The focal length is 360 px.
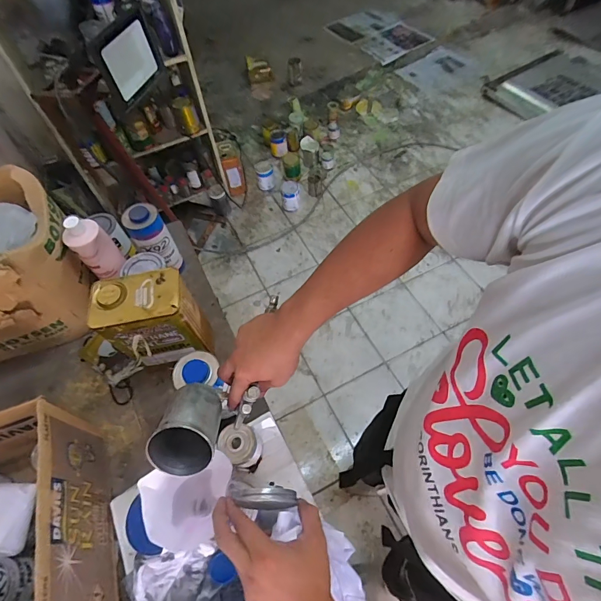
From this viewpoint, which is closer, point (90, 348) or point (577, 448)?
point (577, 448)

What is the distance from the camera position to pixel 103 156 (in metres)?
1.504

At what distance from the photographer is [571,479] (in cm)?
23.4

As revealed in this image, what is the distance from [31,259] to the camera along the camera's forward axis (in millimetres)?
725

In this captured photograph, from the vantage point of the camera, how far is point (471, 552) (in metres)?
0.319

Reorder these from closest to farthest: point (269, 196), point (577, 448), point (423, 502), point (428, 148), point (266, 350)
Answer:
point (577, 448) < point (423, 502) < point (266, 350) < point (269, 196) < point (428, 148)

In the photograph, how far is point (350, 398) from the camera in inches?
57.11

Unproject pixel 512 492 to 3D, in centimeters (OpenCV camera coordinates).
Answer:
(16.6, 15.0, 28.3)

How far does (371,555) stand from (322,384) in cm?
60.8

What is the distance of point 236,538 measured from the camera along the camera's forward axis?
403mm

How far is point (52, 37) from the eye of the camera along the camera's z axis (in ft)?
4.960

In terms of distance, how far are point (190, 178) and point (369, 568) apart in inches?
74.94

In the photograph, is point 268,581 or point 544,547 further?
point 268,581

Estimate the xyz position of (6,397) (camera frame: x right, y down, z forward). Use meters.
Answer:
(-0.698, 0.230, 0.859)

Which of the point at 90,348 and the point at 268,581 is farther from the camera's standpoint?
the point at 90,348

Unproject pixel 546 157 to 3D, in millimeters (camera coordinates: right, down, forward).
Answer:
(172, -100, 254)

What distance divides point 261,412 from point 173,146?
1546mm

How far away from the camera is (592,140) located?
22.8 centimetres

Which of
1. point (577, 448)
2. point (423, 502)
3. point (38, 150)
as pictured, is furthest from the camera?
point (38, 150)

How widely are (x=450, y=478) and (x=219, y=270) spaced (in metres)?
1.653

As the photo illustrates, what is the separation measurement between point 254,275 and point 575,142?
1.707 m

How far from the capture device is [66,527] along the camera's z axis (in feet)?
1.856

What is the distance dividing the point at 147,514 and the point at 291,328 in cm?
29.5
